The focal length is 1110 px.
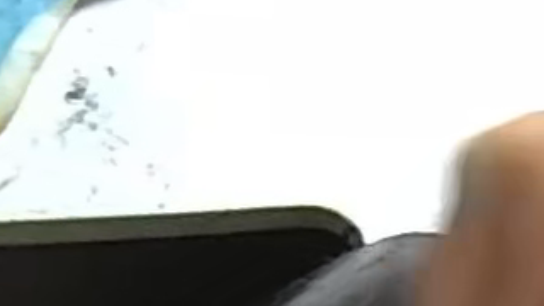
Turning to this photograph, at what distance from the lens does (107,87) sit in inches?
16.24

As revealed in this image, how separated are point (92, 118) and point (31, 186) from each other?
1.44 inches

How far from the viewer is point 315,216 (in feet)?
1.264

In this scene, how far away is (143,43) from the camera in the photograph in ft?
1.408

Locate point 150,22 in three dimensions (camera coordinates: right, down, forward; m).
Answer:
(-0.047, -0.051, 0.433)

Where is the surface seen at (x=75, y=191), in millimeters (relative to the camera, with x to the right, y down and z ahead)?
(-67, 13, 379)

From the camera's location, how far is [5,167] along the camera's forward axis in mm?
383

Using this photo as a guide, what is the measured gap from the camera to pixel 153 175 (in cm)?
38.7

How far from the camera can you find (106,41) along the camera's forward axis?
427mm

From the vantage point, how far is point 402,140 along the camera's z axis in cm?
43.4

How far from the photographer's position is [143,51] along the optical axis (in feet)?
1.403

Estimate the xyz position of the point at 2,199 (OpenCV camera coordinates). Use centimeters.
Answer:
(-9.1, 1.6, 37.4)

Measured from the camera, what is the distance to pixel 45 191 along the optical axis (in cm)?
37.7
